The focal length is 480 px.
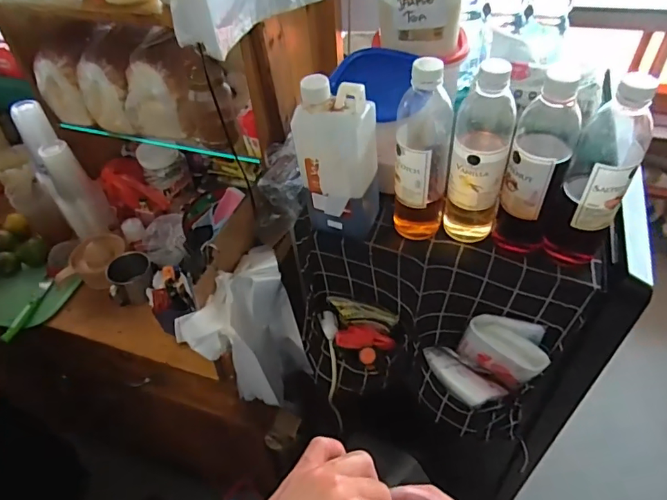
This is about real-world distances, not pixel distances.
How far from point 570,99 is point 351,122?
0.22 m

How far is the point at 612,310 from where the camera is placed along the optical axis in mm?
618

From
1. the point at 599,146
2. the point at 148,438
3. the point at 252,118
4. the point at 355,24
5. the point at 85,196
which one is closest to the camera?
the point at 599,146

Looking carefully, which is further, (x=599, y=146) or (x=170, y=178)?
(x=170, y=178)

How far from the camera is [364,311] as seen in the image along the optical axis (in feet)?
2.29

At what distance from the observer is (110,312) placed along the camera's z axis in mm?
962

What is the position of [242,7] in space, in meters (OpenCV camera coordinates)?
(-0.113, -0.301, 0.596)

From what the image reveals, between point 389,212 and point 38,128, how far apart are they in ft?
2.50

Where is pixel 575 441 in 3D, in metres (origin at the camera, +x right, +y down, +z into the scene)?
(0.735, 0.581, 1.456)

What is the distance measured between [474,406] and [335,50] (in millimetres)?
692

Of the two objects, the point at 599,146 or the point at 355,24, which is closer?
the point at 599,146

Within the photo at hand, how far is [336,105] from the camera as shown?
1.772 feet

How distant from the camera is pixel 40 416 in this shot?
1.34 meters

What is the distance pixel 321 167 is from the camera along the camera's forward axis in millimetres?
587

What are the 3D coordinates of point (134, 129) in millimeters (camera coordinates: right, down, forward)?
(-379, -229, 916)

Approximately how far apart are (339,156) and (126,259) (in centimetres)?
57.6

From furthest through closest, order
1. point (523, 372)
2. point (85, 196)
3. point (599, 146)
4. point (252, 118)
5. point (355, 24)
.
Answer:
point (85, 196) → point (355, 24) → point (252, 118) → point (523, 372) → point (599, 146)

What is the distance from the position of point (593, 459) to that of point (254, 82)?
1.50 metres

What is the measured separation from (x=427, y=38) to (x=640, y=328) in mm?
1723

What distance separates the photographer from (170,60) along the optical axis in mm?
804

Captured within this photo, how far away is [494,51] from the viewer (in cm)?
79.0

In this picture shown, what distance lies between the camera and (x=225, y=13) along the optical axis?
1.791ft

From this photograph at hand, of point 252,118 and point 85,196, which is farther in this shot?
point 85,196
